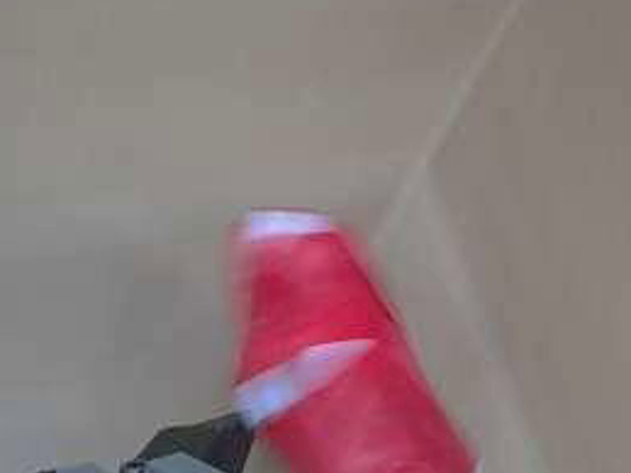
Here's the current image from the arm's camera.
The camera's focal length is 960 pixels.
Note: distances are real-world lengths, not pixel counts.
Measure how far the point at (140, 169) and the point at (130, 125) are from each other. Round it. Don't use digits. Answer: two centimetres
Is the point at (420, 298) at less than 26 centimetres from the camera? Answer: no
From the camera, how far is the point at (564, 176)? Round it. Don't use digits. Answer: forty-two centimetres
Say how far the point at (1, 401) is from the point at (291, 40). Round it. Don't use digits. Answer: seventeen centimetres
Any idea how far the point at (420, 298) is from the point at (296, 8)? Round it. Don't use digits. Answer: sixteen centimetres
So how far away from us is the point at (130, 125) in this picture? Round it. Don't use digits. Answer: thirty-seven centimetres
